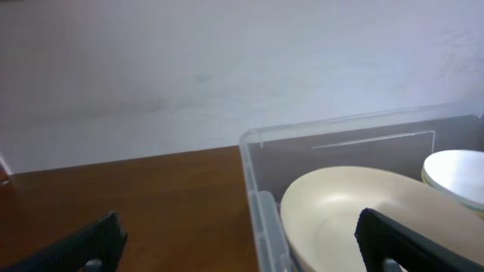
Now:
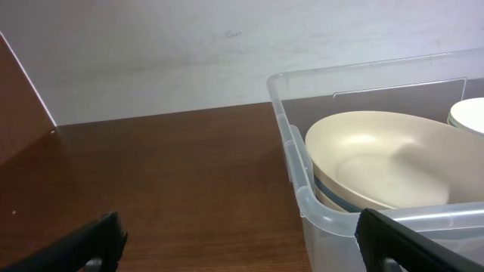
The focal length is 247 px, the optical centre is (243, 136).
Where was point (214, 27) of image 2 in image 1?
[187, 72]
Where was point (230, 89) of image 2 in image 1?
[204, 133]
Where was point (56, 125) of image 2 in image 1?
[10, 173]
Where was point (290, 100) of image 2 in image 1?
[263, 157]
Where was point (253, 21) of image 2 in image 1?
[227, 67]
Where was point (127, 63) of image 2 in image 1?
[94, 108]
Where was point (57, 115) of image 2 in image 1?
[14, 163]
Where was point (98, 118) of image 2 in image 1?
[61, 164]
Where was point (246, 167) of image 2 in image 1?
[221, 227]
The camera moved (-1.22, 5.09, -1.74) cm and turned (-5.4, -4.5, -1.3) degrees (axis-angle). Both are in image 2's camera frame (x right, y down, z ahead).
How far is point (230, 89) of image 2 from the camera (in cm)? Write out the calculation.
Match in image 1: (204, 133)
Lens distortion: small
Corrected for the turn = (204, 133) rotated by (5.4, 4.5, 1.3) degrees = (224, 109)
Disparity in y = 109 - 89 = 20 px
Pixels from centre = 109 - 136 = -27 px
Depth = (focal length * move down - pixels from centre * move ahead) / disparity = (247 * 5.09 - (-27) * (-1.74)) / 20 = (1257.23 - 46.98) / 20 = 1210.25 / 20 = 60.5 cm
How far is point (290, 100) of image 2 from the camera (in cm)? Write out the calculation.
Match in image 1: (263, 157)
Lens distortion: small
Corrected for the turn = (263, 157) rotated by (5.4, 4.5, 1.3) degrees = (282, 134)
Disparity in y = 134 - 100 = 34 px
Pixels from centre = 134 - 136 = -2 px
Depth = (focal length * move down - pixels from centre * move ahead) / disparity = (247 * 5.09 - (-2) * (-1.74)) / 34 = (1257.23 - 3.48) / 34 = 1253.75 / 34 = 36.9 cm
